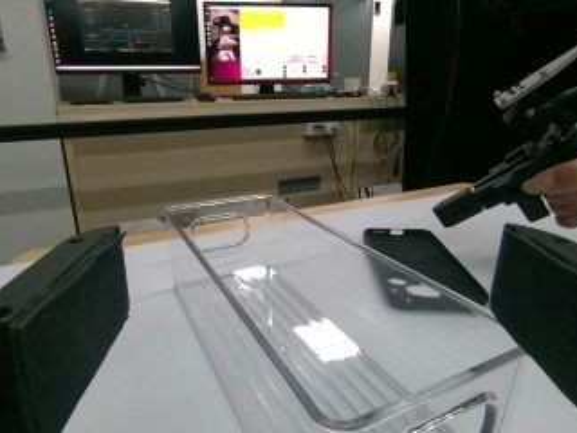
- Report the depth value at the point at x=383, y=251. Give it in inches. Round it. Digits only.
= 16
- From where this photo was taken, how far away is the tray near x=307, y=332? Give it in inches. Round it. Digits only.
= 11
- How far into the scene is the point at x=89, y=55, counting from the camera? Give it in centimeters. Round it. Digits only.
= 153
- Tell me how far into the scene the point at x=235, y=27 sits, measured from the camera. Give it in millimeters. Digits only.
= 1736
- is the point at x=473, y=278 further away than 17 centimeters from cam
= yes
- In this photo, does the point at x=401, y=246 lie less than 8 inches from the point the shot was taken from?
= no
